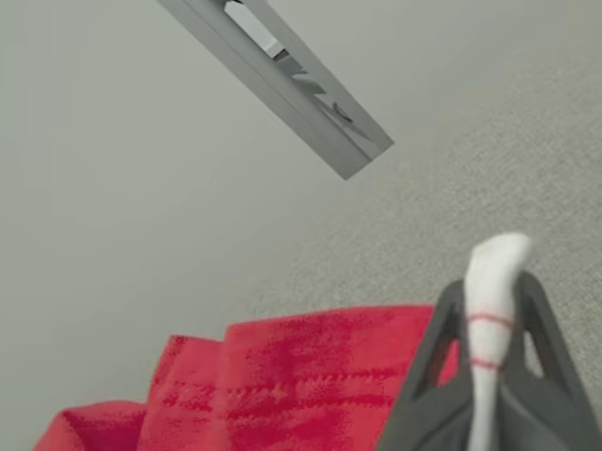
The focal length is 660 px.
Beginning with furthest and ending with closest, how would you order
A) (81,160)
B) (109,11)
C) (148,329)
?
1. (148,329)
2. (81,160)
3. (109,11)

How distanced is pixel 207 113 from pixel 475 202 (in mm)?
484

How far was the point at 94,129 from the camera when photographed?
0.734 m

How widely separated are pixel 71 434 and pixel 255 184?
562 millimetres

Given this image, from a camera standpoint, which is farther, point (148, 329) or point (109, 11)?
point (148, 329)

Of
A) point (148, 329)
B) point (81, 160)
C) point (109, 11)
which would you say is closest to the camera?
point (109, 11)

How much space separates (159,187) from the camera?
759 millimetres

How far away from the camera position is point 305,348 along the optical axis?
0.537 ft

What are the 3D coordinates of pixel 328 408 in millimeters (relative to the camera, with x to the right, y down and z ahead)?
(6, 43, 158)

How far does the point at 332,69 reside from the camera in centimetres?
69.3

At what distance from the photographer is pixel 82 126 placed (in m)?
0.733

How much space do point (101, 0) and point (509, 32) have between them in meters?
0.385

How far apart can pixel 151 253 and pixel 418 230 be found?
549 mm

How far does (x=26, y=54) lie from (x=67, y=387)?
0.404 meters

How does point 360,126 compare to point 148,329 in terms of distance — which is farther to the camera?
point 148,329

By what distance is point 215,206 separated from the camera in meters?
0.767

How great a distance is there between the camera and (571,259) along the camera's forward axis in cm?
20.1

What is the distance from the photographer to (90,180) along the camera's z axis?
2.493 ft

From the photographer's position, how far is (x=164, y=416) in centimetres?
19.3

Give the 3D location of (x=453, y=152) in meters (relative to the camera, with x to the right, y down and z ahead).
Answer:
(0.075, -0.037, 0.326)

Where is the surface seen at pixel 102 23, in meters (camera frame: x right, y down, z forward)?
(-0.177, -0.187, 0.683)

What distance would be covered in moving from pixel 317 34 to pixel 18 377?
54.7 cm
